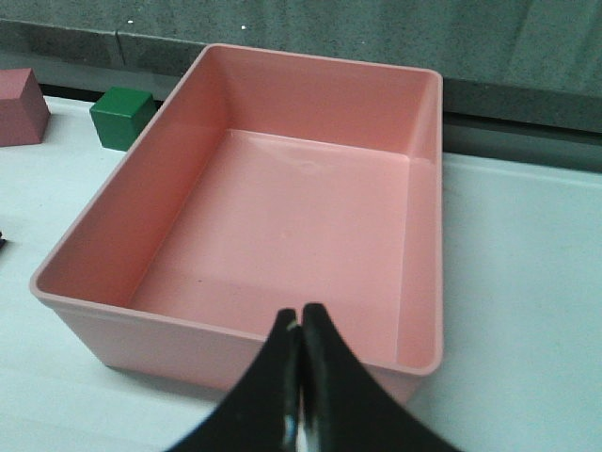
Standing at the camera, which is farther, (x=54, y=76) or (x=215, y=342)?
(x=54, y=76)

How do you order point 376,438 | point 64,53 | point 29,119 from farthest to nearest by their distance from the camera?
point 64,53 → point 29,119 → point 376,438

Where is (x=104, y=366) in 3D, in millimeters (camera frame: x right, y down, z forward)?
(-141, 111, 342)

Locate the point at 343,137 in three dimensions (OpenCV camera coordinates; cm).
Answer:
(5.2, -8.8, 52.3)

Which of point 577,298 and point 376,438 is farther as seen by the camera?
point 577,298

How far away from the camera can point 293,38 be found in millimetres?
512

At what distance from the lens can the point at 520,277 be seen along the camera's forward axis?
413mm

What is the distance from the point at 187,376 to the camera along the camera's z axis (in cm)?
32.0

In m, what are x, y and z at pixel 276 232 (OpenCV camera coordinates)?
(-0.021, 0.016, 0.437)

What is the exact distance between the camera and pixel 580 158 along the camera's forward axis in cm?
51.2

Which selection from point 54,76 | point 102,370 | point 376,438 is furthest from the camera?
point 54,76

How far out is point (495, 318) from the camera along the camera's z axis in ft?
1.26

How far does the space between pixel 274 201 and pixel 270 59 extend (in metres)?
0.14

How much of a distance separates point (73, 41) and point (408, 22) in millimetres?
383

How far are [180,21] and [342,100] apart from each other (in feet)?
0.68

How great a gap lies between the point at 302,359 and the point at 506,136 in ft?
1.63

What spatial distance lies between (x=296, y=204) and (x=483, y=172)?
214 millimetres

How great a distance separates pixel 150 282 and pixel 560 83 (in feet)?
1.42

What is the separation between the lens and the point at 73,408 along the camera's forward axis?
32.1 centimetres

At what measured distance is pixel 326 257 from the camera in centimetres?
41.7

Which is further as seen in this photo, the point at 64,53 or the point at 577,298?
the point at 64,53

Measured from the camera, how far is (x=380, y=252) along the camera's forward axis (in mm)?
423

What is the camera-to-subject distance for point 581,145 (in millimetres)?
501
